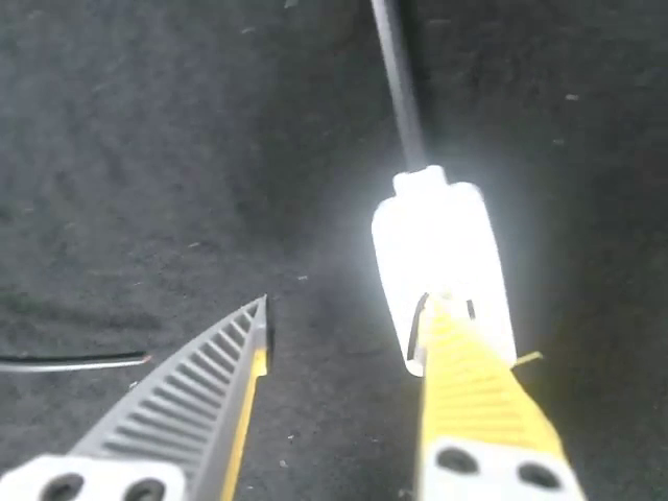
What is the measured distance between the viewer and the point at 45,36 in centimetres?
12.1

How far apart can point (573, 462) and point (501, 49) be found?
133mm

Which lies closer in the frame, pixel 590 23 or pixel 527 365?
pixel 590 23

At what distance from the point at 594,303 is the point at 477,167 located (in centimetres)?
5.5

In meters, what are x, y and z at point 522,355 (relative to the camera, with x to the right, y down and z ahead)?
(0.061, 0.034, 0.146)

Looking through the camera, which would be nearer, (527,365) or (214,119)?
(214,119)

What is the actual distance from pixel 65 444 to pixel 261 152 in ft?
0.385

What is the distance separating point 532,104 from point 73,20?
11.9 cm

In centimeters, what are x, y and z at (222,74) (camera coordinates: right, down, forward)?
(-2.6, -4.4, 12.3)

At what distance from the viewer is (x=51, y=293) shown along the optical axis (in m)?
0.142

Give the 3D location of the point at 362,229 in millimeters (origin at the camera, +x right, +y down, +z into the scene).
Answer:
(11, -4, 135)

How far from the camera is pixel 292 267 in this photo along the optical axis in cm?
13.9

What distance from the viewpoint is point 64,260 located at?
139 mm

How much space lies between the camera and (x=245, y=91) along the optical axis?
0.409 feet

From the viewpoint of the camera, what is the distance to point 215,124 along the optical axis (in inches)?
5.01

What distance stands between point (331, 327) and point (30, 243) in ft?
0.297

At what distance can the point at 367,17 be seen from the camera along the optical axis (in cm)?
11.9

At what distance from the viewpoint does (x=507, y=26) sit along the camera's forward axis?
119mm

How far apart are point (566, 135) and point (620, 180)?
2.0 centimetres

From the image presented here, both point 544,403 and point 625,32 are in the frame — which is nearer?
point 625,32

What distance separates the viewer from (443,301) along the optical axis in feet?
0.407
